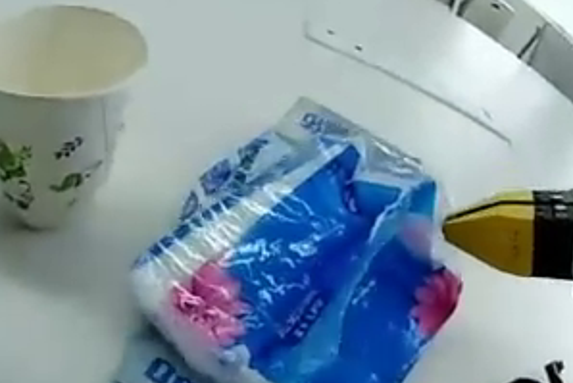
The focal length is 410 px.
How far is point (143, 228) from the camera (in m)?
0.184
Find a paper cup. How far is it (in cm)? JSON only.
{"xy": [50, 72], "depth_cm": 14.5}
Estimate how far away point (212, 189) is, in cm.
19.9
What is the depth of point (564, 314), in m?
0.272
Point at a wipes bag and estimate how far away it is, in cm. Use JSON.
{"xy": [298, 289], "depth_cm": 14.0}
